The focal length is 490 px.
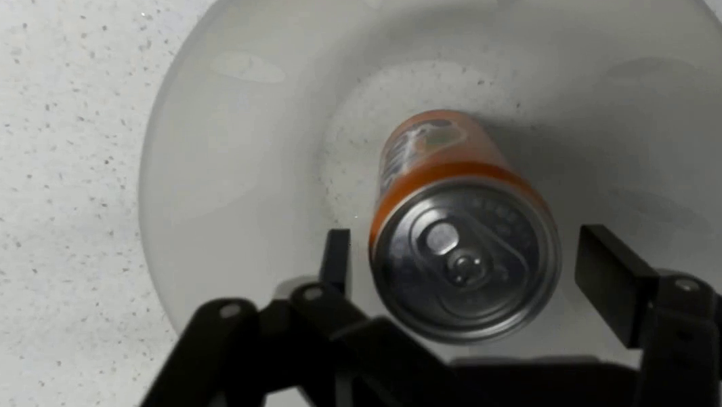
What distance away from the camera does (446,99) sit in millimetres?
230

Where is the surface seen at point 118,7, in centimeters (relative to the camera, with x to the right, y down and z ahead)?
(-11.0, -9.0, 22.7)

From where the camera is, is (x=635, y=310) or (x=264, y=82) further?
(x=264, y=82)

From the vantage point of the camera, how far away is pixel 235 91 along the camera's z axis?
171mm

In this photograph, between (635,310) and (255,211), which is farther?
(255,211)

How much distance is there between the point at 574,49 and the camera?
0.678ft

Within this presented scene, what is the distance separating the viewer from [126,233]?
26.7cm

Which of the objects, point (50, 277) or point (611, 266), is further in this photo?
point (50, 277)

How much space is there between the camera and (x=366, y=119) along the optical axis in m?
0.235

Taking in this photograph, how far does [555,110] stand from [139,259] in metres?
0.228

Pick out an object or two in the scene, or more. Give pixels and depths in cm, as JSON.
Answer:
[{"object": "bowl", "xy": [234, 153], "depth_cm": 18.7}, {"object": "can", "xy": [460, 173], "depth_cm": 14.0}]

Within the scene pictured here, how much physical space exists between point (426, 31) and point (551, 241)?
120 millimetres

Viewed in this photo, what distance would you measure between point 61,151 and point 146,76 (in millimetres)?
62

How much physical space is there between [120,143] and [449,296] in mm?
188

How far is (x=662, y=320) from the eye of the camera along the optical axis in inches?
3.73

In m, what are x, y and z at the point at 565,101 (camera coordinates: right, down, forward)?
(0.094, -0.047, 0.225)

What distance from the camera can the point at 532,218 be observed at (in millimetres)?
137

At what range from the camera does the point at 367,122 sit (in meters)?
0.235
